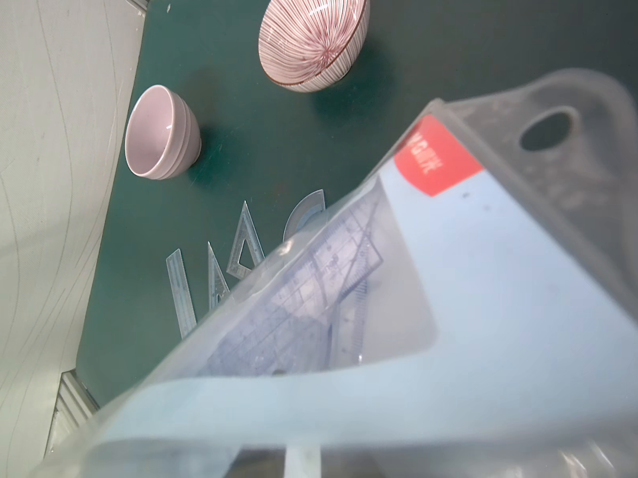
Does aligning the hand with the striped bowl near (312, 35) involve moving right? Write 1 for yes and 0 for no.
1

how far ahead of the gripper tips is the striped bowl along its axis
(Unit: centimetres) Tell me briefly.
28 centimeters.

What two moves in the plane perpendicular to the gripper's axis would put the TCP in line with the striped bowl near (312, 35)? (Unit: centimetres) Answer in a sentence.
Shift 1 centimeter right and 14 centimeters up.

